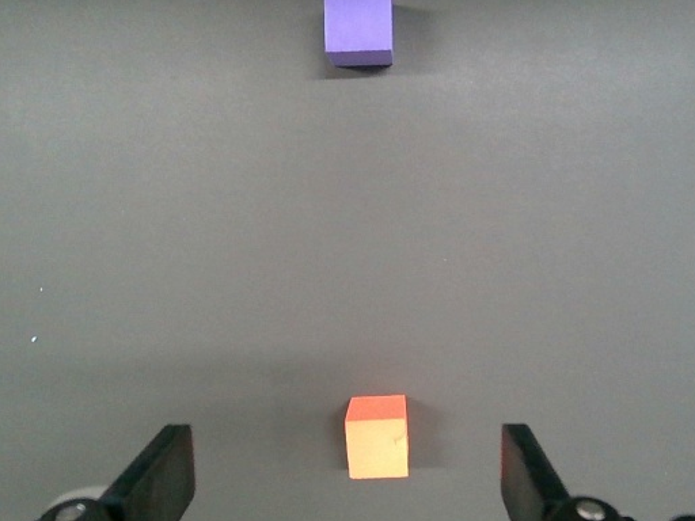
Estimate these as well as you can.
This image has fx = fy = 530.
estimated 3D distance, the orange block at (378, 438) to the purple block at (359, 22) - 40.6 cm
the orange block at (378, 438) grasp width - 6.5 cm
range to the orange block at (378, 438) - 53.5 cm
depth to the purple block at (359, 22) - 48.1 cm
